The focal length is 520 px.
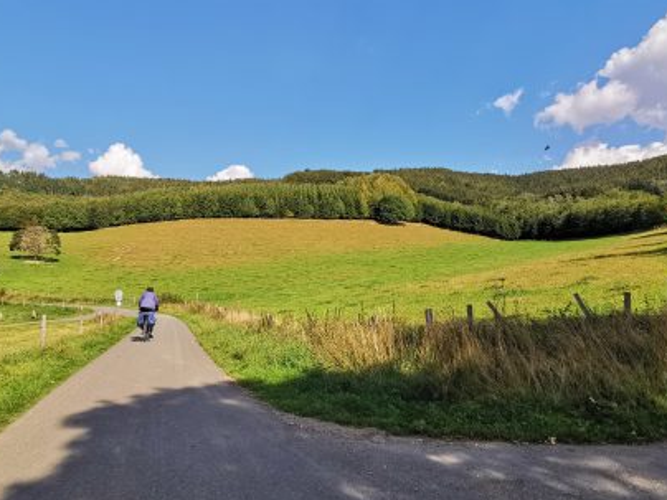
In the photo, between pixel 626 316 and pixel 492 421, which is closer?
pixel 492 421

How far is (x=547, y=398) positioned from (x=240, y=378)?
21.5 ft

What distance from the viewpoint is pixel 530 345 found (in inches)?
346

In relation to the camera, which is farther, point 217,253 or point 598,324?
point 217,253

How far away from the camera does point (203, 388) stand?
34.7 feet

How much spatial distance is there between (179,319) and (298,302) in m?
8.53

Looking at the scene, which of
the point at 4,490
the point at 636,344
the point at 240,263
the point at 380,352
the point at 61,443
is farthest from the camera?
the point at 240,263

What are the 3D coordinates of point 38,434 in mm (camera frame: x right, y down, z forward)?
(-4172, 2615, 7202)

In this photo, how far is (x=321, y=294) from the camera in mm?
41809

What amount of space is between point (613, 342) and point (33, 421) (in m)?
9.35

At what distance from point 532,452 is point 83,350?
1588cm

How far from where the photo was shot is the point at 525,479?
497 cm

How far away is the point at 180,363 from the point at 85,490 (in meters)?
9.56

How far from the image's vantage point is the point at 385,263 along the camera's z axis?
64655 mm

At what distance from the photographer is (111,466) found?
19.0 feet

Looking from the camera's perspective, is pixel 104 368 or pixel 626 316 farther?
pixel 104 368

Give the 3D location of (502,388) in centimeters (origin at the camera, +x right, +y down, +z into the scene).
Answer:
(250, 206, 784)

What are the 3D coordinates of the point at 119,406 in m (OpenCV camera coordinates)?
(-3.75, 2.75, 8.97)

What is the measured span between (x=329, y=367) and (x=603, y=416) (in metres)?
5.66

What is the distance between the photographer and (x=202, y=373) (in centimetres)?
1256

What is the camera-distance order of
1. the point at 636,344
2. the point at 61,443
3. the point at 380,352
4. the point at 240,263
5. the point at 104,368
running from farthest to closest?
1. the point at 240,263
2. the point at 104,368
3. the point at 380,352
4. the point at 636,344
5. the point at 61,443

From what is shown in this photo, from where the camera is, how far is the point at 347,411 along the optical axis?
25.5ft

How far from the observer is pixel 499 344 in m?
9.07
